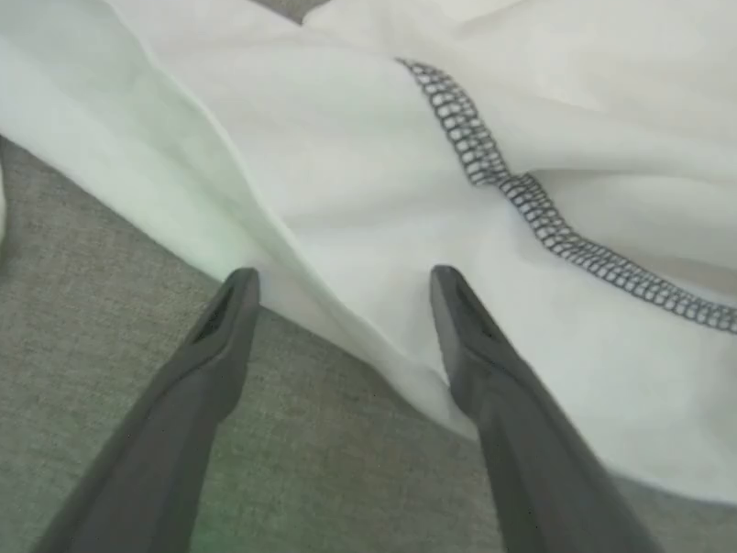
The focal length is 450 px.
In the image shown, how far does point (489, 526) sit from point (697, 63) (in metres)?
0.150

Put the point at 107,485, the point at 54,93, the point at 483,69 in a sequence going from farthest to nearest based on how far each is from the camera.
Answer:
1. the point at 483,69
2. the point at 54,93
3. the point at 107,485

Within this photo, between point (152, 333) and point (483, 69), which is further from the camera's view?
point (483, 69)

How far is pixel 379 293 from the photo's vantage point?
114 mm

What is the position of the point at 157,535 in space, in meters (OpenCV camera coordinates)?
(-0.028, 0.034, 0.058)

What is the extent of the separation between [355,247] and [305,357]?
1.26 inches

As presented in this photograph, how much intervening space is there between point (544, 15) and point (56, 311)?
16.6 centimetres

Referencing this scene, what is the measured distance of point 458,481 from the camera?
11.7 cm

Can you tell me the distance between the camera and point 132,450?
0.208ft

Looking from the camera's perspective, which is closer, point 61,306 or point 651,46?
point 61,306

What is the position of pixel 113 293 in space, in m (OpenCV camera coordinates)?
(-0.067, 0.004, 0.113)

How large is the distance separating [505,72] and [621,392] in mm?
94

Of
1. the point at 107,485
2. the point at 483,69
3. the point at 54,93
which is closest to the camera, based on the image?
the point at 107,485

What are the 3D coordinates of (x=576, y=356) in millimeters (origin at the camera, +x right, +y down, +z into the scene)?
(53, 20, 121)

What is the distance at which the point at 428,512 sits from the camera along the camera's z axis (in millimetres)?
115

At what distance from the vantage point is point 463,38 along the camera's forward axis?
0.135m

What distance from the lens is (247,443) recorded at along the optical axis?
0.112 meters

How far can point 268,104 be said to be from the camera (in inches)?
4.27

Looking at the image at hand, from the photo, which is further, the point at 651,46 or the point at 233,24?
the point at 651,46

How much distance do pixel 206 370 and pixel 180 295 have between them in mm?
44

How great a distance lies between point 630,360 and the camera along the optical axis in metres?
0.123

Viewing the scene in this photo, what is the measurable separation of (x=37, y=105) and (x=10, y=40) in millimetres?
16

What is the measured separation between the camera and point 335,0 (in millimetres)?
138
